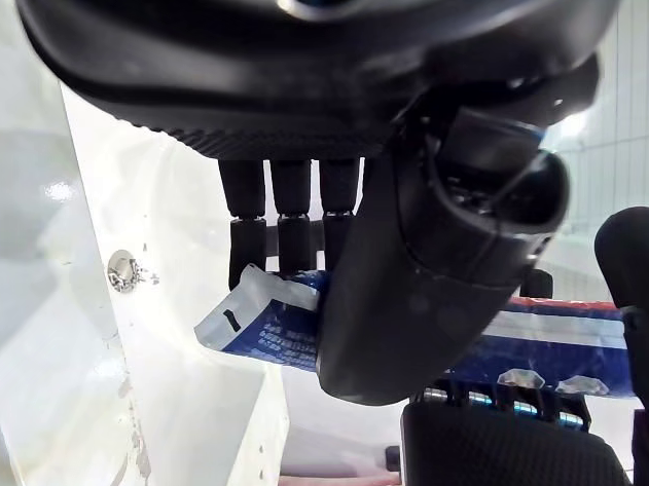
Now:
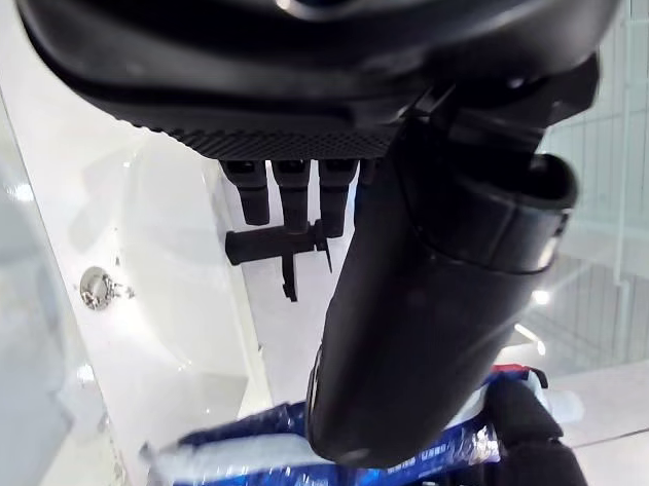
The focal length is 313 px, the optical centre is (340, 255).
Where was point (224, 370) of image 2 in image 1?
[242, 363]
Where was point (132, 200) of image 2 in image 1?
[162, 188]
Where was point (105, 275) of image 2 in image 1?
[132, 260]
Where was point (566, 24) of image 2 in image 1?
on the gripper
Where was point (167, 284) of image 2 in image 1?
[191, 272]
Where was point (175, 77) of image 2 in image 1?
on the gripper
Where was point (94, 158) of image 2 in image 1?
[129, 144]
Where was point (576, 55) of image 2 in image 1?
on the gripper
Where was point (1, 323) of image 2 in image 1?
[33, 270]
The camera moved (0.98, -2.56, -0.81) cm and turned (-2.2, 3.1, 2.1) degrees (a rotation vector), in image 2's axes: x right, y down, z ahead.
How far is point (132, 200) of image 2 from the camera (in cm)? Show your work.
Same point in image 1: (162, 188)
Lens distortion: small
With the camera's turn undone = (162, 188) rotated by (2.2, -3.1, -2.1) degrees = (134, 180)
Parallax in y = 180 - 200 = -20 px
Pixels from centre = 180 - 255 = -75 px
Depth = (focal length × move down - pixels from centre × move ahead) / parallax = (313 × (-2.56) - (-75) × (-0.81)) / (-20) = (-801.28 - 60.75) / (-20) = -862.03 / (-20) = 43.1 cm
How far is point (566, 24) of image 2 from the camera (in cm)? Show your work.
Same point in image 1: it moves with the camera, so can't triangulate
Depth ≈ 4.1 cm
